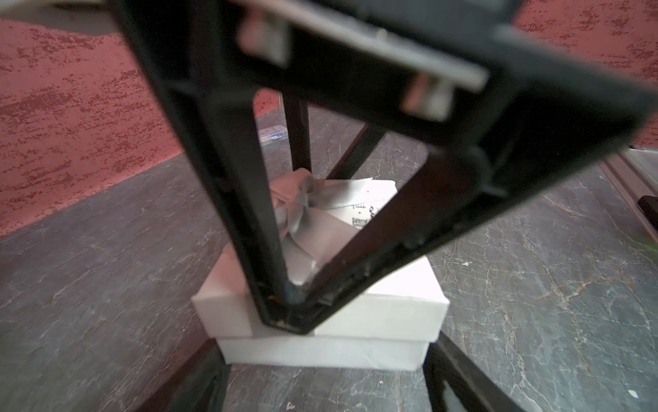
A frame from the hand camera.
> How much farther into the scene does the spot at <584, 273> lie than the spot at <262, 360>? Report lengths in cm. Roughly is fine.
15
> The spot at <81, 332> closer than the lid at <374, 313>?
No.
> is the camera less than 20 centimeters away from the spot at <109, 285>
No.
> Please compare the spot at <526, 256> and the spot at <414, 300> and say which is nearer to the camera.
spot at <414, 300>
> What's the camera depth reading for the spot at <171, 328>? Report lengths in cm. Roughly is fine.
20
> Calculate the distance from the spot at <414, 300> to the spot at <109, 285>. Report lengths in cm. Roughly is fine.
31
